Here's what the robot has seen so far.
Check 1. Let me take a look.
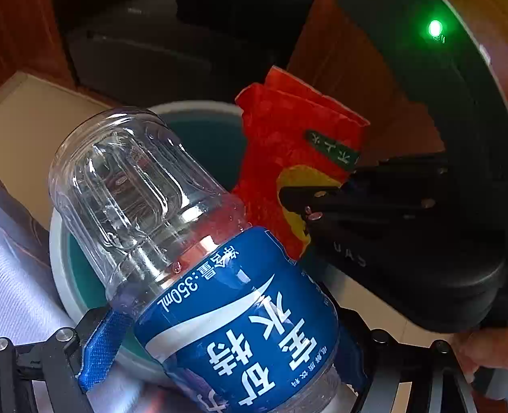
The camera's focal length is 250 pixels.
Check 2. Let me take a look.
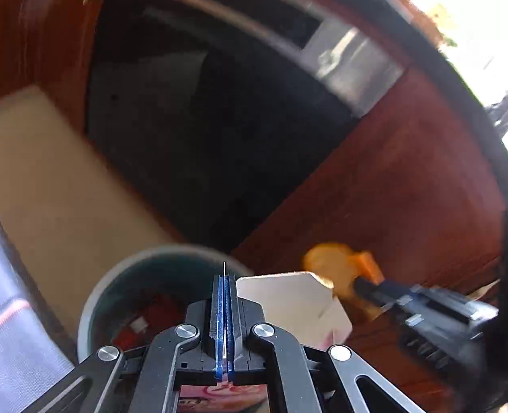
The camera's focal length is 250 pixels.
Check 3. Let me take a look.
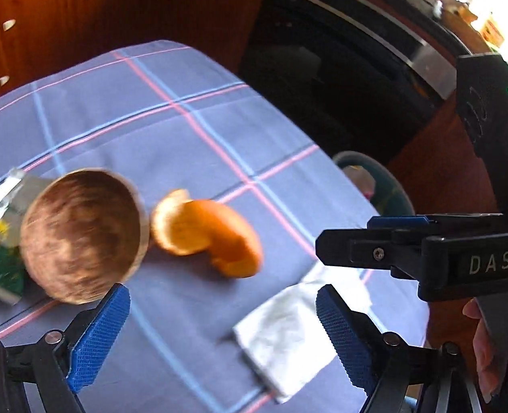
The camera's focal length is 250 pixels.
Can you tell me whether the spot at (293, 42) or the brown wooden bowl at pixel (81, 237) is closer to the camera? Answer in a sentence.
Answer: Comparing the spot at (293, 42) and the brown wooden bowl at pixel (81, 237), the smaller distance from the camera belongs to the brown wooden bowl at pixel (81, 237).
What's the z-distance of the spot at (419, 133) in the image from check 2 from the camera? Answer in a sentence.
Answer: Judging by eye, the spot at (419, 133) in the image from check 2 is 0.258 m from the camera.
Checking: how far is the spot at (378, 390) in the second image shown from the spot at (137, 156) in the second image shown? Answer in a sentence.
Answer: The direct distance between the spot at (378, 390) in the second image shown and the spot at (137, 156) in the second image shown works out to 0.617 m.
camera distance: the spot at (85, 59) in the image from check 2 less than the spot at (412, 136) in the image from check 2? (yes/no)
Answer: No.
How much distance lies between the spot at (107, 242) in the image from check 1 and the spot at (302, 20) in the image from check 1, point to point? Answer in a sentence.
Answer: distance from the spot at (107, 242) in the image from check 1 to the spot at (302, 20) in the image from check 1 is roughly 0.358 m
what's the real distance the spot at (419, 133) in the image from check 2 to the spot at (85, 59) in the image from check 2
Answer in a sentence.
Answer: A straight line from the spot at (419, 133) in the image from check 2 to the spot at (85, 59) in the image from check 2 would be 0.731 m long.
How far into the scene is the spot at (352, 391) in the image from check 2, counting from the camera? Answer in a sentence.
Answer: The spot at (352, 391) in the image from check 2 is at a depth of 0.049 m.
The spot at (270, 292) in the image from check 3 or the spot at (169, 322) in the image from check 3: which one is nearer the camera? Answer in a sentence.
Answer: Between the spot at (270, 292) in the image from check 3 and the spot at (169, 322) in the image from check 3, the one more in the foreground is the spot at (169, 322) in the image from check 3.
